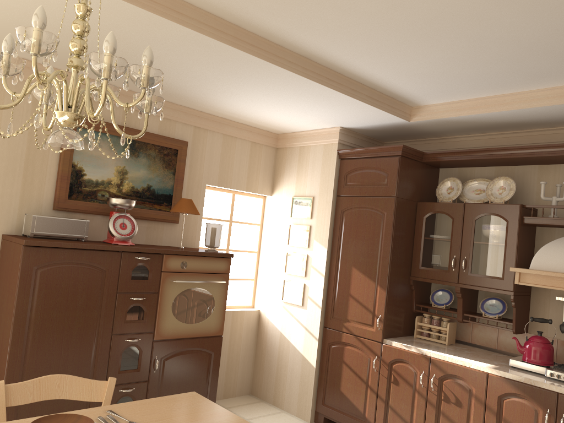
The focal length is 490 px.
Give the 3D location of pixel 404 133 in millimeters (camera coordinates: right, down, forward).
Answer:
(1034, -662, 4122)

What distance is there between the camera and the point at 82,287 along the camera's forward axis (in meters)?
3.07

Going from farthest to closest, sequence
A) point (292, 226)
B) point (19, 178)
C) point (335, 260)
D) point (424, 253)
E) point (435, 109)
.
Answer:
point (292, 226) → point (335, 260) → point (424, 253) → point (435, 109) → point (19, 178)

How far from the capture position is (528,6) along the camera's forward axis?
2.07 metres

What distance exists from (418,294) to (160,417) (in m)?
2.61

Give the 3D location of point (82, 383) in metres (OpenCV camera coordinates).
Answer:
(-0.85, 0.74, 2.09)

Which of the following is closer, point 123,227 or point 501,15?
point 501,15

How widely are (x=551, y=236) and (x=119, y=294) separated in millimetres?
3016

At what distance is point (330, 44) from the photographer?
269 centimetres

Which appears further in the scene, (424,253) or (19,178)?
(424,253)

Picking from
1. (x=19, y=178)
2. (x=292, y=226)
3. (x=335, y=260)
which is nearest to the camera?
(x=19, y=178)

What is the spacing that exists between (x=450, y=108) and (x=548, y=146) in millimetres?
689

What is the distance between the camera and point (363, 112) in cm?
361

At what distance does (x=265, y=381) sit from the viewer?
452cm

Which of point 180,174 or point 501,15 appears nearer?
point 501,15

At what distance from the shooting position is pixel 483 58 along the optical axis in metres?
2.66

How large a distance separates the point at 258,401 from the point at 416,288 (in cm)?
179

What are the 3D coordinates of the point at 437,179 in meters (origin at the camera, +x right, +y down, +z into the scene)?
(1.31, -0.27, 4.14)

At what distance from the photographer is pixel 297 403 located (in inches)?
165

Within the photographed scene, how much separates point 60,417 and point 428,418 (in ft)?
8.23

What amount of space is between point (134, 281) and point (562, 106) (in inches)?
116

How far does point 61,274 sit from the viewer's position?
2977mm

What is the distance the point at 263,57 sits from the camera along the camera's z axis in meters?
2.74
